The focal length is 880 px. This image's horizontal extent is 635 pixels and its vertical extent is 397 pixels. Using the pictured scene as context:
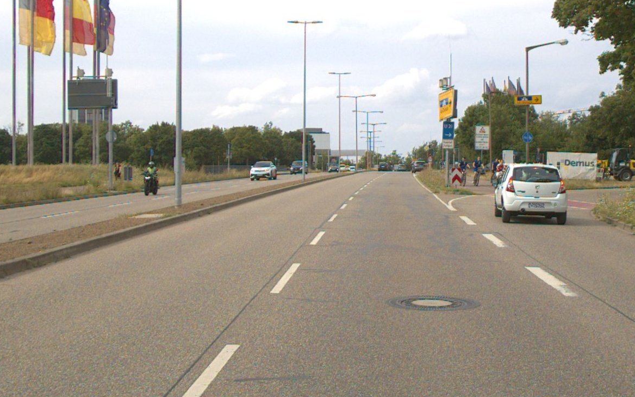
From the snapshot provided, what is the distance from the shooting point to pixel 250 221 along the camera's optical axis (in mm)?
23028

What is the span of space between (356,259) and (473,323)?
5.70 m

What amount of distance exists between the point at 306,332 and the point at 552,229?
14.0 meters

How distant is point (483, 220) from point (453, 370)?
17.8 metres

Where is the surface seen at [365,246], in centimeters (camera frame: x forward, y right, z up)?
(1630, 89, -85)

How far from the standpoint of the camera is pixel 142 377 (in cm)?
642

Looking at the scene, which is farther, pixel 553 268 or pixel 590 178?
pixel 590 178

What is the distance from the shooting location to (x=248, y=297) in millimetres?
10154

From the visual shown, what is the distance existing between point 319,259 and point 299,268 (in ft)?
3.96

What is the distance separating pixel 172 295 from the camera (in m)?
10.4

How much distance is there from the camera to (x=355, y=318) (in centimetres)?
885

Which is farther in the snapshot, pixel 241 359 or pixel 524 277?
pixel 524 277

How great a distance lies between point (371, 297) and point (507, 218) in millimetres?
13232

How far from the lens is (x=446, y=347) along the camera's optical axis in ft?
24.0

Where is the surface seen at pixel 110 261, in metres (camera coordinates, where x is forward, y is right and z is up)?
(13.94, -3.19, -0.92)

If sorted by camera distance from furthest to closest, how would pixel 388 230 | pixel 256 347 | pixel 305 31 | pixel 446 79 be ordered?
pixel 305 31
pixel 446 79
pixel 388 230
pixel 256 347

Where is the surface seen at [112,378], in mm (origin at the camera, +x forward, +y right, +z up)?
(6361, -1434, -1201)

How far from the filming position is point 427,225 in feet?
70.6

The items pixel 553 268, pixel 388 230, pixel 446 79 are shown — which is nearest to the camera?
pixel 553 268

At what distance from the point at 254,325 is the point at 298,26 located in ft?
171

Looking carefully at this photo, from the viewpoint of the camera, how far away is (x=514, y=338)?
25.3ft

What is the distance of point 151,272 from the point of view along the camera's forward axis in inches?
488

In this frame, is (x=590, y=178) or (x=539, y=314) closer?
(x=539, y=314)
